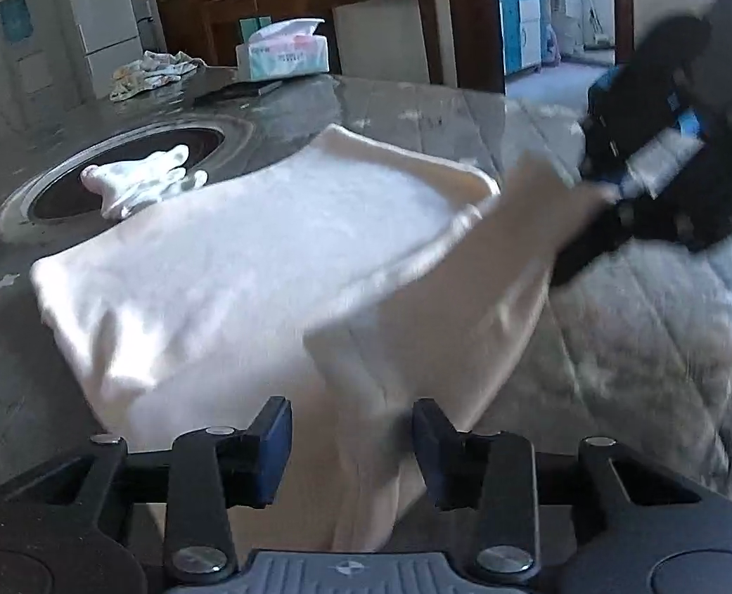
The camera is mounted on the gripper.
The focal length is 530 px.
I'd like to know which is nearer the camera: point [174, 320] or point [482, 396]. Point [482, 396].
I'd like to know which is nearer the camera: point [617, 465] or point [309, 432]. Point [617, 465].
I'd like to know which is nearer the camera: point [507, 60] or point [593, 401]. Point [593, 401].
If you measured straight from point [174, 320] to point [482, 396] with a ruler, what would you get? 16.6 cm.
Depth to point [536, 88], please. 275.6 cm.
